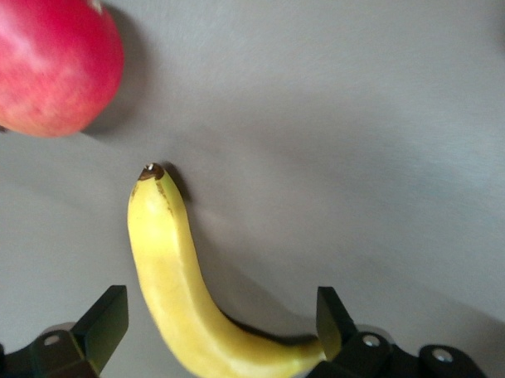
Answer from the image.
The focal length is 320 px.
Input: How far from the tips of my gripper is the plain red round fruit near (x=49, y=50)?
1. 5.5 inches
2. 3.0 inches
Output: 1
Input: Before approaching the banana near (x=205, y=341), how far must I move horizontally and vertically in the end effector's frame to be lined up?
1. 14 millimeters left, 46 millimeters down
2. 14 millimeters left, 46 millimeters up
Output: 1
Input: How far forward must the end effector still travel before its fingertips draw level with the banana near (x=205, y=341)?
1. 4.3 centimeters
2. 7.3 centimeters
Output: 1
